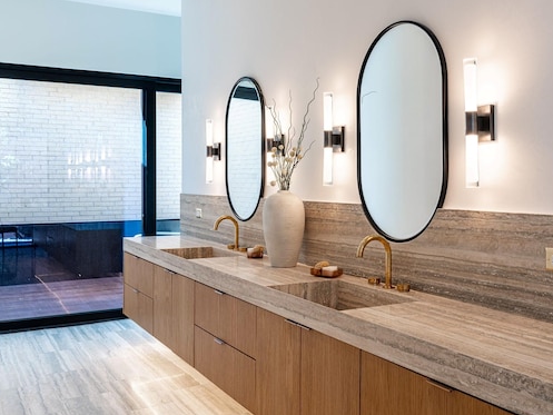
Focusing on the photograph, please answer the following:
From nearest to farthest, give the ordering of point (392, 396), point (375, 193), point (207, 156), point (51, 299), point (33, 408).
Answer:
point (392, 396) → point (375, 193) → point (33, 408) → point (207, 156) → point (51, 299)

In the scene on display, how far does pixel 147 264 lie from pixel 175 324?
0.69m

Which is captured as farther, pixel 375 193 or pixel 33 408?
pixel 33 408

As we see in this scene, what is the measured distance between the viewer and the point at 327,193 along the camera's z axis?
322 cm

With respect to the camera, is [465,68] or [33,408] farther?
[33,408]

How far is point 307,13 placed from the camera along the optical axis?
3.38m

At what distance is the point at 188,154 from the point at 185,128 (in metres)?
0.26

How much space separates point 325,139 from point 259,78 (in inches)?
39.5

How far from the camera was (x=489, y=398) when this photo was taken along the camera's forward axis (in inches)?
59.7

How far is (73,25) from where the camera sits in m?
5.58

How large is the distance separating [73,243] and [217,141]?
2048mm

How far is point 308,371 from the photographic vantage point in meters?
2.31

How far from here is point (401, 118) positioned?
2.68 metres

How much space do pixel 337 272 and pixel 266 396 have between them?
2.33 ft

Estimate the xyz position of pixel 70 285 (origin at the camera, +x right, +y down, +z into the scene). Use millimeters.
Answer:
(-1993, 754, 5715)

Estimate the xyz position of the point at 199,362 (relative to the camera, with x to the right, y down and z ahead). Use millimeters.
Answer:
(-450, 909, 3435)

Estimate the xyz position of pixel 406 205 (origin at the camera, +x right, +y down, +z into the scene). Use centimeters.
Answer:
(60, -1, 266)

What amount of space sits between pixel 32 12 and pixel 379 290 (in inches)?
176

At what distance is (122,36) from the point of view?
581 centimetres

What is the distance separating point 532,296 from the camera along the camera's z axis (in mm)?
2037

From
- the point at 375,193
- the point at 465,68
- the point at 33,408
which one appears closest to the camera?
the point at 465,68

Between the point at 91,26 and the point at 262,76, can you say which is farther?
the point at 91,26

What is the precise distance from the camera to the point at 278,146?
353cm
